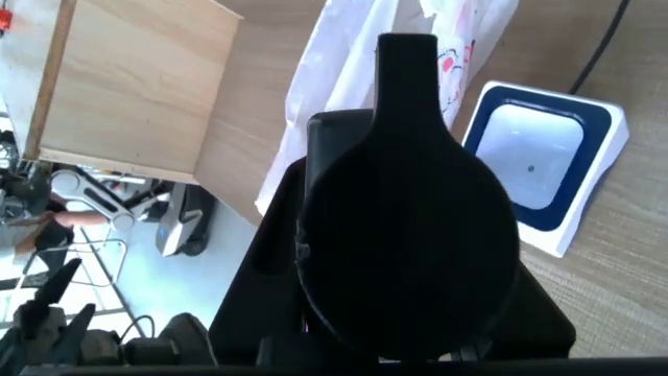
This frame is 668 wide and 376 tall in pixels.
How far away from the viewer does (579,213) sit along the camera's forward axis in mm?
238

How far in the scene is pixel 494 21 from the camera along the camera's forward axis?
0.307m

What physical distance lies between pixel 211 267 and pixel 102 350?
1597 millimetres

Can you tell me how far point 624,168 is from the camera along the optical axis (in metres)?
0.252

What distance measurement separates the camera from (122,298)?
271.2cm

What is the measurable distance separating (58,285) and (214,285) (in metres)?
1.557

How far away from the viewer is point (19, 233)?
222.9 centimetres

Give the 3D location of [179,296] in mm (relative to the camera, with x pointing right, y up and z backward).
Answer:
(-990, -698, -2161)

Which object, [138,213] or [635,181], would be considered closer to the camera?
[635,181]

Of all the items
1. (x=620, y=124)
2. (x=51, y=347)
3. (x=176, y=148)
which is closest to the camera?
(x=620, y=124)

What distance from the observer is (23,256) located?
2290 mm

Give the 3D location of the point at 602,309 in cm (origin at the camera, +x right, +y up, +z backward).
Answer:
(20.0, -9.0, -24.7)

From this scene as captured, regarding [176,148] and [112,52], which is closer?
[112,52]

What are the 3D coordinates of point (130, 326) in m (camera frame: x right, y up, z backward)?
(-1.406, -0.966, -2.330)

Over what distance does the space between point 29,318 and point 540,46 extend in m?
0.650

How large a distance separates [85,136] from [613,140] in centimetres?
68.4

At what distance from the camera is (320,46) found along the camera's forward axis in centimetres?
40.7

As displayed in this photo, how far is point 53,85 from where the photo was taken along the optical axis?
19.98 inches

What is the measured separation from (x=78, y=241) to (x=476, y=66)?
3.548 m

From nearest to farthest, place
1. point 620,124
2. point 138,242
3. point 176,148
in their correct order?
point 620,124
point 176,148
point 138,242

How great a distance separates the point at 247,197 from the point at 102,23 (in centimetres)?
35.0

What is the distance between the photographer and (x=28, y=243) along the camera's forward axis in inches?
89.38

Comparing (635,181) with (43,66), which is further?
(43,66)
